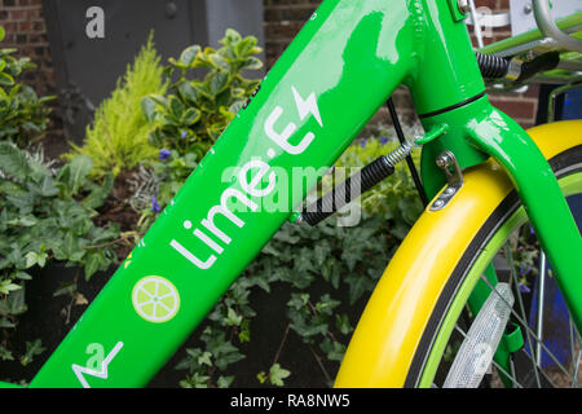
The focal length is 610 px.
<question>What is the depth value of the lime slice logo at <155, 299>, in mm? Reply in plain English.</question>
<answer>The camera sees the lime slice logo at <155, 299> at a depth of 495 mm.</answer>
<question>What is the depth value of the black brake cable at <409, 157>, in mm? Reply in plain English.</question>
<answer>The camera sees the black brake cable at <409, 157> at a depth of 552 mm.</answer>
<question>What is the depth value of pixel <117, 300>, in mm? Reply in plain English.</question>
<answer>The camera sees pixel <117, 300> at a depth of 503 mm.</answer>
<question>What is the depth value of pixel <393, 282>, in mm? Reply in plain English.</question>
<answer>The camera sees pixel <393, 282> at a depth of 473 mm.</answer>
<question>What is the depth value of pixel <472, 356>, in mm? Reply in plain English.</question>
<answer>The camera sees pixel <472, 356> at a depth of 518 mm.</answer>
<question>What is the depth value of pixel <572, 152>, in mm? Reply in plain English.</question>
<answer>The camera sees pixel <572, 152> at a depth of 551 mm.</answer>
